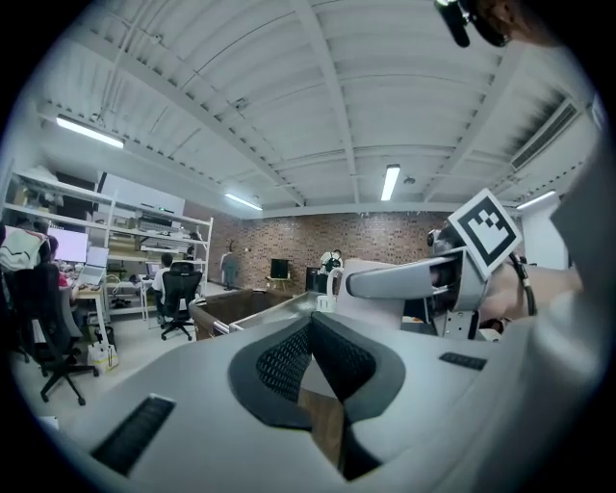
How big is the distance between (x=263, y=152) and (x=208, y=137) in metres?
0.888

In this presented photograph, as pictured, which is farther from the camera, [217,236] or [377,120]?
[217,236]

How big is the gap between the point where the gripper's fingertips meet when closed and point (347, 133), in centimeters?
194.0

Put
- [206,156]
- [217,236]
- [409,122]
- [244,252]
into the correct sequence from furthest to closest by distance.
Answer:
1. [217,236]
2. [244,252]
3. [206,156]
4. [409,122]

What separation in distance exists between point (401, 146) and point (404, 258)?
2.326 meters

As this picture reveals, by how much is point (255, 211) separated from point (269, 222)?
0.718 meters

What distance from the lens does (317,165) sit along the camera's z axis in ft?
7.978

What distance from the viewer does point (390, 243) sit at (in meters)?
3.128

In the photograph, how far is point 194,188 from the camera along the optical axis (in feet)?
9.169

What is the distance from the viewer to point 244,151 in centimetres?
188.5

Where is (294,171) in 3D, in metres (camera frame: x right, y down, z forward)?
(-0.301, -1.398, 2.673)

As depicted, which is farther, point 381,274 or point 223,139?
point 223,139

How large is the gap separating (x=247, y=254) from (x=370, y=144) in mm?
4259

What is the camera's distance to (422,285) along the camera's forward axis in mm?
101

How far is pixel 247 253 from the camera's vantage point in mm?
4415

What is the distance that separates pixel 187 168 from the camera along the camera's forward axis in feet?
7.375

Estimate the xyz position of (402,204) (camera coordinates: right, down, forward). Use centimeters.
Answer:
(223.0, -92.2, 307.3)

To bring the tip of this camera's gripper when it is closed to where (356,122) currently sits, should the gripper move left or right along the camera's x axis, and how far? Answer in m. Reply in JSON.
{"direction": "right", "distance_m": 0.573}

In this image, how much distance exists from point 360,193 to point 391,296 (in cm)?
365.1

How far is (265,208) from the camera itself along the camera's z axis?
4461 mm

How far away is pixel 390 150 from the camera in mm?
1824

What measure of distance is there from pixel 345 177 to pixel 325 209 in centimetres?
134.1

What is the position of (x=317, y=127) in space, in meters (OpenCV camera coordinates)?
(0.099, -1.485, 1.579)

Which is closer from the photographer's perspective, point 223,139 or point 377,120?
point 377,120

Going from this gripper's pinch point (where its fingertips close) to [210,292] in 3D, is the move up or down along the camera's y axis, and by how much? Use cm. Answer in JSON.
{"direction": "down", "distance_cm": 138.5}

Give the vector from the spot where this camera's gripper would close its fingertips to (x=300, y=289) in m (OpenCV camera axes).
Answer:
(-0.232, 1.146, 3.550)

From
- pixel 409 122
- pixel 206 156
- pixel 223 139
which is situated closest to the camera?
pixel 409 122
